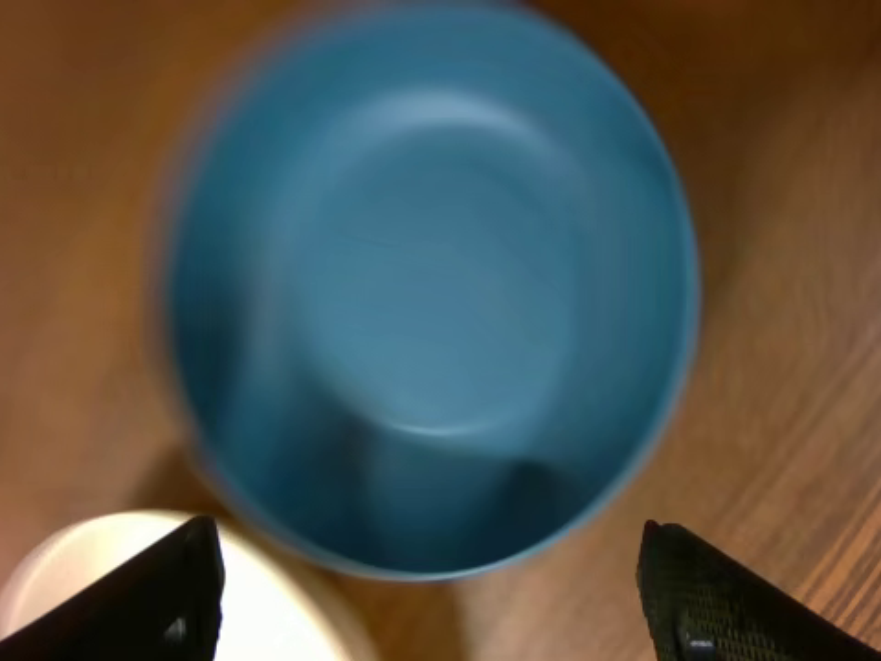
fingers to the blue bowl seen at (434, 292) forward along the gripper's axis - 15.1 cm
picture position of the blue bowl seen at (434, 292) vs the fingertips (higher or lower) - higher
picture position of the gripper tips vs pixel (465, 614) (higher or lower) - higher
